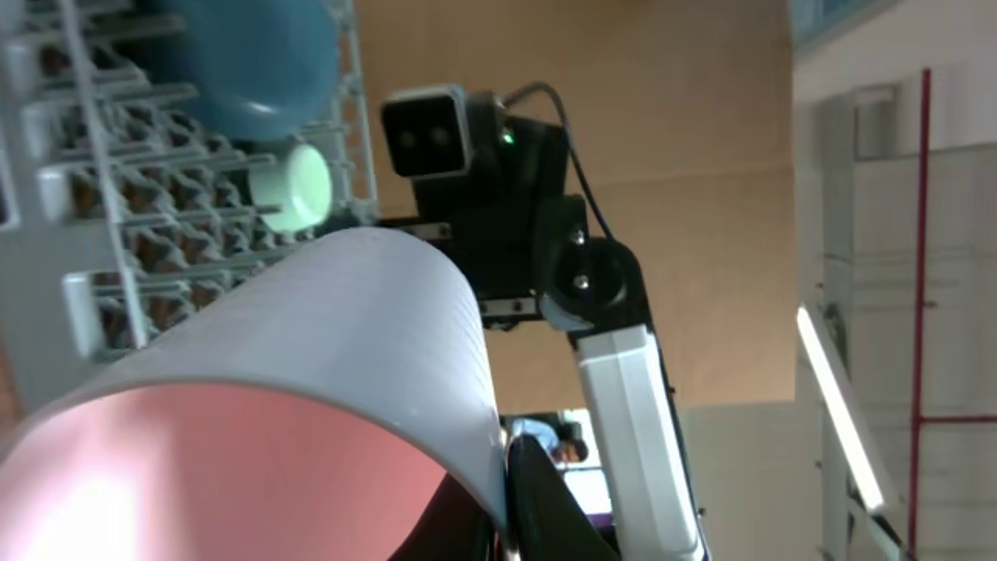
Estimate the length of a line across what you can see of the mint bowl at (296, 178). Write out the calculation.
Actual span: about 8.2 cm
Edges: (280, 162), (312, 226)
Span in pixels = sqrt((312 - 280)^2 + (226 - 162)^2) = 72 px
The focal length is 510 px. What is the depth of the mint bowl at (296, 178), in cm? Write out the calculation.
Depth = focal length * actual span / span in pixels = 510 * 8.2 / 72 = 58.1 cm
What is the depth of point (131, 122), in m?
0.45
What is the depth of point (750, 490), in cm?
337.6
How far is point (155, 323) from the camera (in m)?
0.46
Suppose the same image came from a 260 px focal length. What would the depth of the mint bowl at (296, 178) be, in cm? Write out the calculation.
Depth = focal length * actual span / span in pixels = 260 * 8.2 / 72 = 29.6 cm
